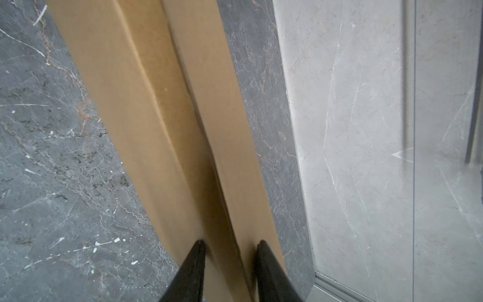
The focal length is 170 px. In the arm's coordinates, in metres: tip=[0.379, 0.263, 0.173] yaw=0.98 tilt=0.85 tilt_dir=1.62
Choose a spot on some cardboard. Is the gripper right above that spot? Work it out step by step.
Cardboard: at (114, 21)
Spot straight below the gripper: (233, 248)
Offset right in the image ≈ -0.055 m
Offset up in the image ≈ 0.097 m
Image right, in the arm's axes = (cos(yaw), sin(yaw)) = (cos(0.98), sin(0.98)) = (0.557, 0.830)
Image up, in the arm's axes = (-sin(yaw), cos(yaw)) = (-0.830, 0.557)
Move = offset right × image right + offset up × image up = -0.055 × (0.557, 0.830) + 0.097 × (-0.830, 0.557) = (-0.111, 0.008) m
Target = tip + move = (0.379, 0.263) + (-0.111, 0.008) = (0.268, 0.271) m
Distance to move = √((-0.111)² + 0.008²) = 0.111 m
Lined up (within 0.02 m)? 0.111 ≥ 0.02, so no
